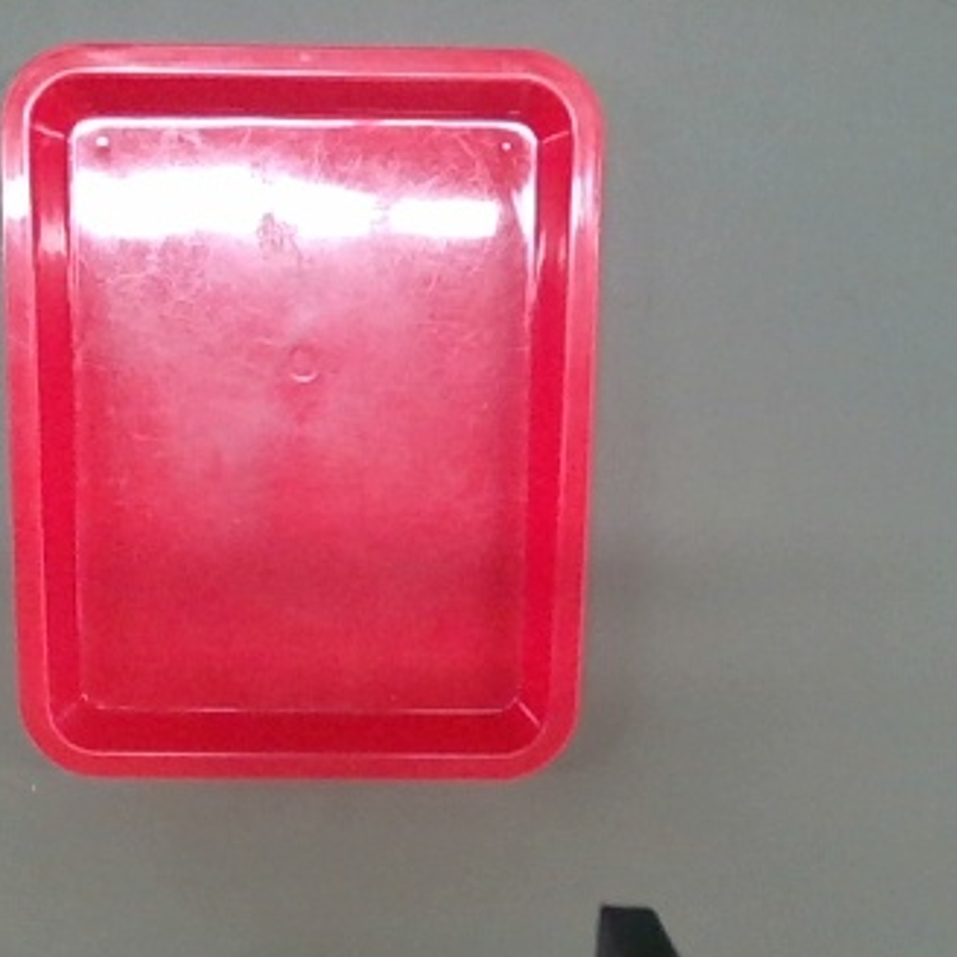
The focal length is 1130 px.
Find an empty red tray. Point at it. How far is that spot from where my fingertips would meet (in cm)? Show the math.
Where the fingertips would meet: at (277, 932), depth ≈ 16.4 cm
Empty red tray: at (33, 401), depth ≈ 51.0 cm
Ahead = object depth − fingertip depth = 51.0 − 16.4 = 34.6 cm
Right of the fingertips ≈ -13.3 cm
Down from the fingertips ≈ -11.4 cm
Total distance = √(ahead² + right² + down²) = √(34.6² + (-13.3)² + (-11.4)²) = 38.8 cm
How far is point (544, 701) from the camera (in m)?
0.546
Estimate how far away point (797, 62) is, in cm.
52.0
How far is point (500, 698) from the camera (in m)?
0.566
